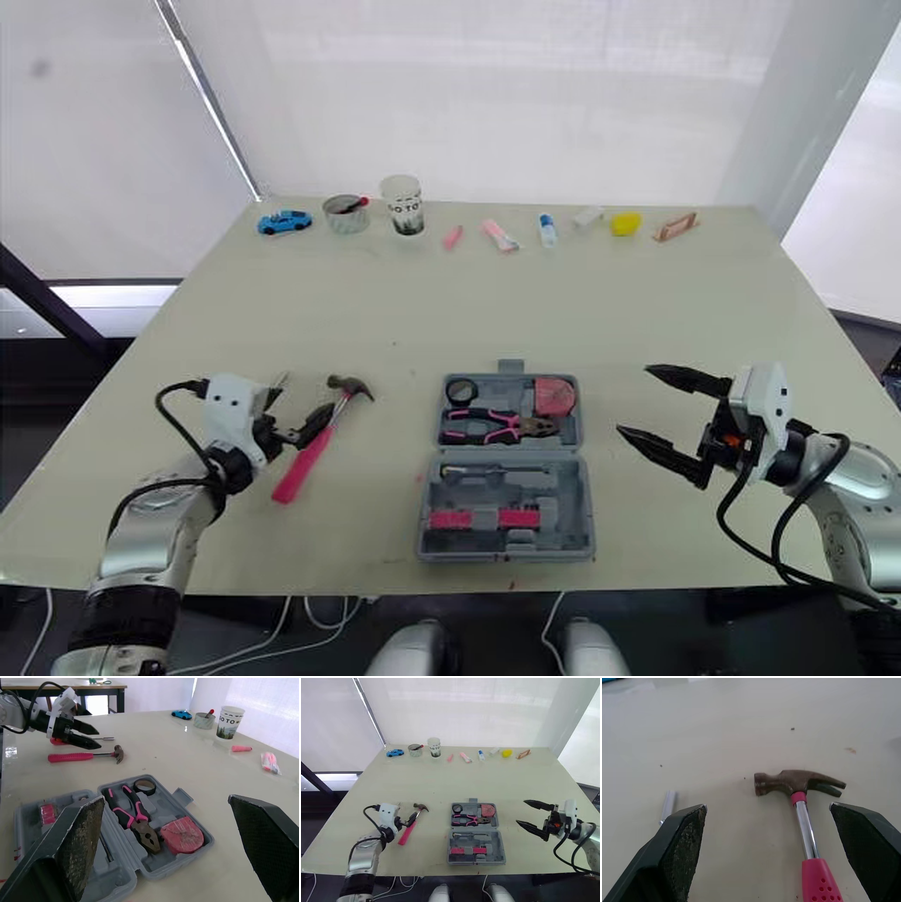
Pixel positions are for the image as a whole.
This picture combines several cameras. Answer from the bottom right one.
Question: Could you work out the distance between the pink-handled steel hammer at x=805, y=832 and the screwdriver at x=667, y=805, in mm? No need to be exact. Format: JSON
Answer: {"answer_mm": 114}

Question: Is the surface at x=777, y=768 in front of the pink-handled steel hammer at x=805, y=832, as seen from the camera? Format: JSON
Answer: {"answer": false}

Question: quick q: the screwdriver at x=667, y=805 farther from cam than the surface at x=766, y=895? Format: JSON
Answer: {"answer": true}

